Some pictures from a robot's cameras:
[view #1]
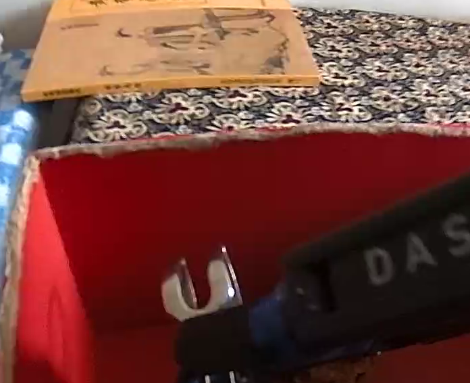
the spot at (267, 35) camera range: 45 centimeters
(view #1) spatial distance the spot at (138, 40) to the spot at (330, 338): 41 centimeters
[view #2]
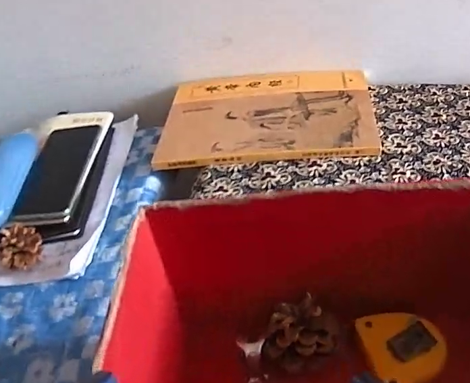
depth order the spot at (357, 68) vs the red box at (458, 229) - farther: the spot at (357, 68)
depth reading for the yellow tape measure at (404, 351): 31 centimeters
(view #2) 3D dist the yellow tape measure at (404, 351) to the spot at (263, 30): 45 centimeters
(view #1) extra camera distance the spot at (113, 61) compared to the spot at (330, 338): 33 centimeters
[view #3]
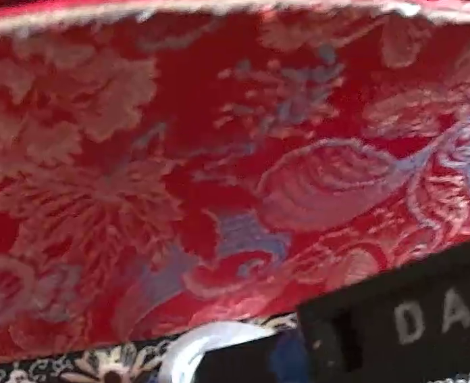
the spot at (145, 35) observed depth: 9 centimeters
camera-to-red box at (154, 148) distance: 11 centimeters
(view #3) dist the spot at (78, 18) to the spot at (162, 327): 12 centimeters
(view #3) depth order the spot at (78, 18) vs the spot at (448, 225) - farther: the spot at (448, 225)
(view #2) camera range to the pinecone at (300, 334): 32 centimeters
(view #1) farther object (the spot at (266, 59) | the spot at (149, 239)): the spot at (266, 59)
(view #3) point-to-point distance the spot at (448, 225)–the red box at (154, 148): 12 centimeters
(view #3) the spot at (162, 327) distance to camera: 17 centimeters
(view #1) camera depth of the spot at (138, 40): 44 centimeters
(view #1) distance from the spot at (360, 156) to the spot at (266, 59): 26 centimeters
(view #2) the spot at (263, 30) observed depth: 62 centimeters
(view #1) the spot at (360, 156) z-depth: 19 centimeters
